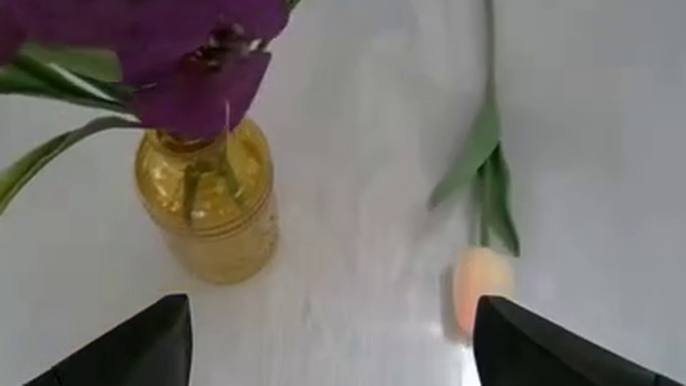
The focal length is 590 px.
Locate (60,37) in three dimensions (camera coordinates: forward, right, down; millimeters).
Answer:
(64, -32, -17)

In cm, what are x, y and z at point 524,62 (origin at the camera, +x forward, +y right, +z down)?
(40.2, 11.6, -8.4)

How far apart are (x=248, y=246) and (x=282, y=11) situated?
0.20 meters

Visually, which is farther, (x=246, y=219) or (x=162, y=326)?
(x=246, y=219)

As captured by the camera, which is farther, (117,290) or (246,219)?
(117,290)

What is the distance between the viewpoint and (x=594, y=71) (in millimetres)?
401

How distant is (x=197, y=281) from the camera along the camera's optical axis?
0.33m

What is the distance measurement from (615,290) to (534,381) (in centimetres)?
28.4

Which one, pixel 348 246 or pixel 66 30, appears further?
pixel 348 246

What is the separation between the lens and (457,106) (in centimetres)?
38.6

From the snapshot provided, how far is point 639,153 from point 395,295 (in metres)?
0.18

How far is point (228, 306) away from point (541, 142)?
0.21m

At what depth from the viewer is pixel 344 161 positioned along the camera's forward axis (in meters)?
0.37

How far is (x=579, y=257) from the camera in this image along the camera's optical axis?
0.35 meters

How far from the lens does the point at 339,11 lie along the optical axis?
0.41 metres

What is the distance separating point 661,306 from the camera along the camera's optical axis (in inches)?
13.34

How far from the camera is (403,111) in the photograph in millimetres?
383

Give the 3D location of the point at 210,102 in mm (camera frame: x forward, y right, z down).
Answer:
(97, -22, -15)

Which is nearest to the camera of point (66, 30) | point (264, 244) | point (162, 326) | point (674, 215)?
point (66, 30)

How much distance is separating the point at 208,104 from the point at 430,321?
256mm

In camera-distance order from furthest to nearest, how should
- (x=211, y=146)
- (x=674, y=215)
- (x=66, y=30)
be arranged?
(x=674, y=215), (x=211, y=146), (x=66, y=30)

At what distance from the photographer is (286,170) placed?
0.36 metres

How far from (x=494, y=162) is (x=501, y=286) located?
0.263 ft
